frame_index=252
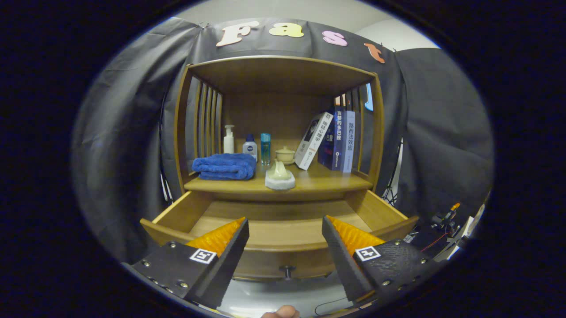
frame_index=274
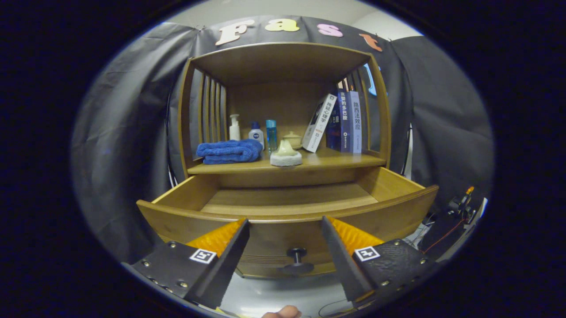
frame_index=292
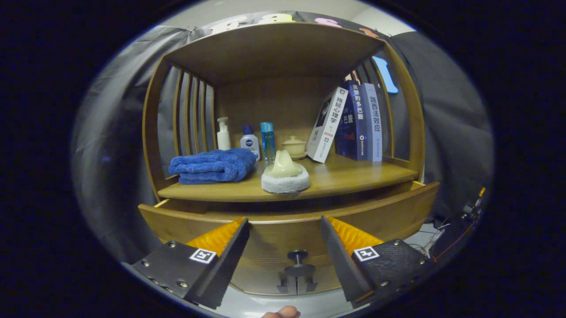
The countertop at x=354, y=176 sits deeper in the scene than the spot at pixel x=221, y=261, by 18 cm.
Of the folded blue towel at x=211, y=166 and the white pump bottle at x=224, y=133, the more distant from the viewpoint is the white pump bottle.
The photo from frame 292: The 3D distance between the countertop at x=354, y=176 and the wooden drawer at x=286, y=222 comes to 16 cm.
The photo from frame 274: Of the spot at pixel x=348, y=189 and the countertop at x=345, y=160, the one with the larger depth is the spot at pixel x=348, y=189.
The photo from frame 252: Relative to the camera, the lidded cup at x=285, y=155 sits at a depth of 56 cm.
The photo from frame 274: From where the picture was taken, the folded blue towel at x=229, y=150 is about 35 cm away.
